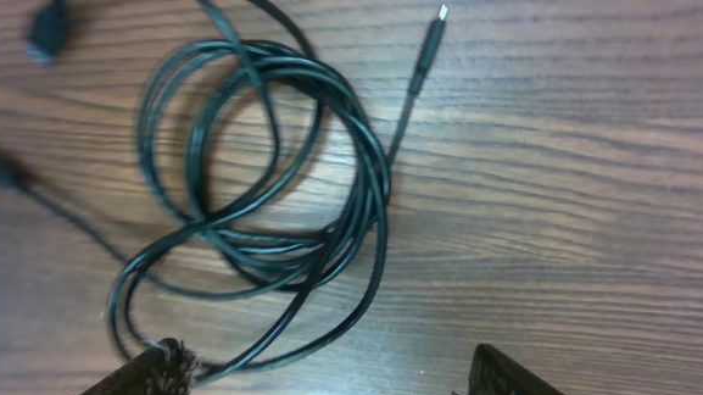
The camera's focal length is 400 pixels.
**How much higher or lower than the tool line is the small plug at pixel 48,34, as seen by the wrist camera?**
Measured in the wrist cam image, the small plug at pixel 48,34's vertical distance from the end effector's aim line is 7.3 centimeters up.

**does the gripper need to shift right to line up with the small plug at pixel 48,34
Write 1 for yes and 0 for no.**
0

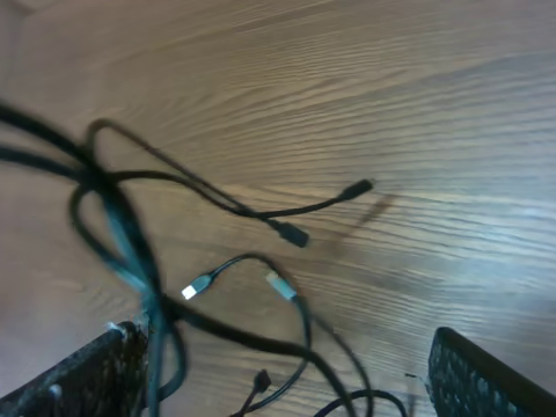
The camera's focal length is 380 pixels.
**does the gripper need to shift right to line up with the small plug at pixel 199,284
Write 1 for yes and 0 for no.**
0

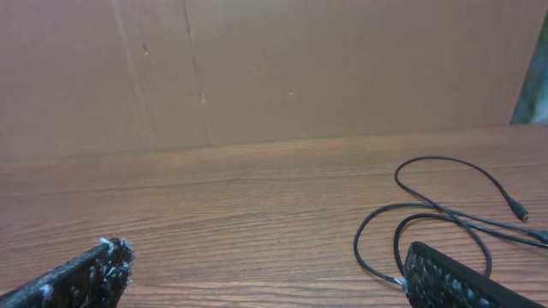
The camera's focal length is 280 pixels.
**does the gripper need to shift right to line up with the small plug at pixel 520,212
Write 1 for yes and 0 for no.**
1

